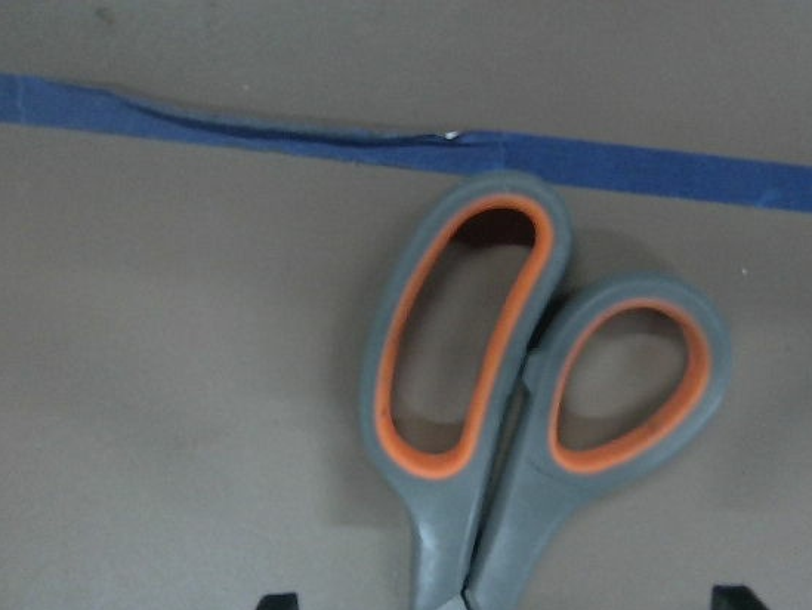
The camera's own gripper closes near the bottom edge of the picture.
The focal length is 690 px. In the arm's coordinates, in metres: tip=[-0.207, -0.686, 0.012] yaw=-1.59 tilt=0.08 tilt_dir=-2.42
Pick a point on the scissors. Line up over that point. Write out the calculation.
Scissors: pixel (468, 592)
Going straight down, the gripper lands at: (500, 603)
Error right in the image ≈ -0.007 m
Error up in the image ≈ 0.002 m
Image right, in the arm's axes = (cos(yaw), sin(yaw)) = (cos(-1.59), sin(-1.59)) = (-0.019, -1.000)
Image up, in the arm's axes = (-sin(yaw), cos(yaw)) = (1.000, -0.019)
Move = error right * image right + error up * image up = -0.007 * (-0.019, -1.000) + 0.002 * (1.000, -0.019) = (0.002, 0.007) m
New position = tip + move = (-0.207, -0.686) + (0.002, 0.007) = (-0.205, -0.679) m
Length of the move = sqrt(0.002^2 + 0.007^2) = 0.007 m
Lined up before the move (within 0.02 m)? 0.007 < 0.02, so yes
